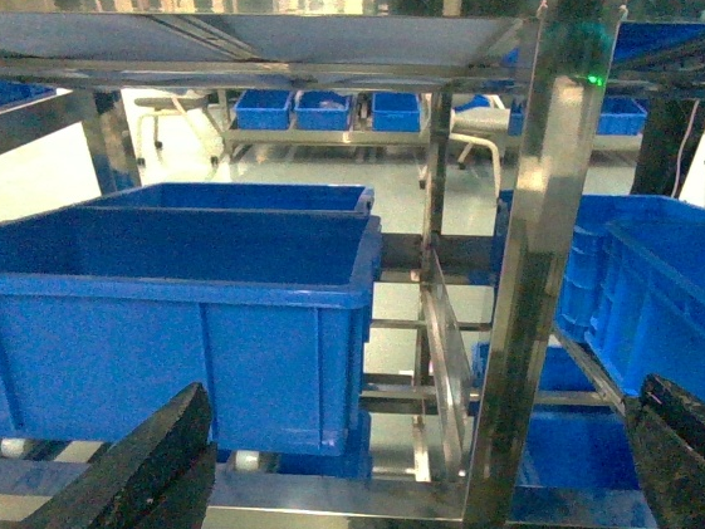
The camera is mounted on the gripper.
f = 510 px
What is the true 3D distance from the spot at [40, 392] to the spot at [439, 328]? 54.1 cm
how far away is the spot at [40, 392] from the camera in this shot 48.8 cm
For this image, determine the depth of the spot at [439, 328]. 81.1 cm
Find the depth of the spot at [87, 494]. 7.2 cm
